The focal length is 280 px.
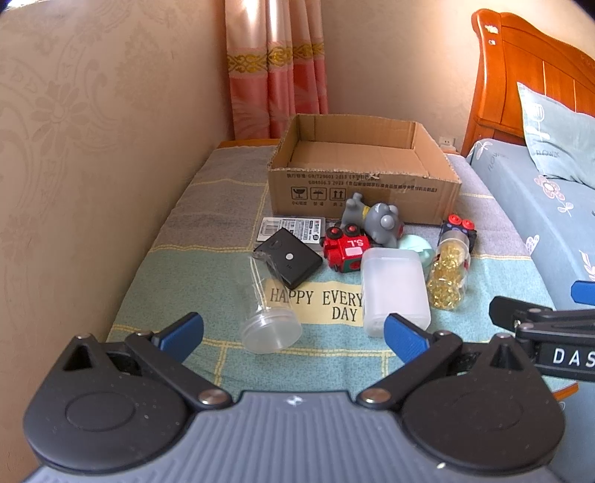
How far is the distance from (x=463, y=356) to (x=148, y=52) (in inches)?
18.64

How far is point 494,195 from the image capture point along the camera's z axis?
0.809 m

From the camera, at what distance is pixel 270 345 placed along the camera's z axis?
0.774 ft

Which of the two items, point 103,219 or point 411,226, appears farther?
point 411,226

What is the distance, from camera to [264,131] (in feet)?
2.157

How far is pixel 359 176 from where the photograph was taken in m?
0.316

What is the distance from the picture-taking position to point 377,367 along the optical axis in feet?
0.747

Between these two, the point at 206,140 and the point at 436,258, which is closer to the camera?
the point at 436,258

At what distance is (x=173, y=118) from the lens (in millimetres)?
398

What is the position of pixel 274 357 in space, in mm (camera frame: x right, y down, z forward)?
(-18, 99, 241)

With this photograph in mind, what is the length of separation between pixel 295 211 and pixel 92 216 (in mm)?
256

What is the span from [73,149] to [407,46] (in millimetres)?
1223

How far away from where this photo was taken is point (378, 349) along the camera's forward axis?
0.239 m

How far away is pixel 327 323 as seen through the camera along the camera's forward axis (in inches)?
10.40

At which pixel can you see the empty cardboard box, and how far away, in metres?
[366,191], 0.329 metres

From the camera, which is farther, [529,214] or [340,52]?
[340,52]

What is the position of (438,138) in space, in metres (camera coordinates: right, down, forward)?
(0.700, -0.543, 1.143)

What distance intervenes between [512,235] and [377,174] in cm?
25.9
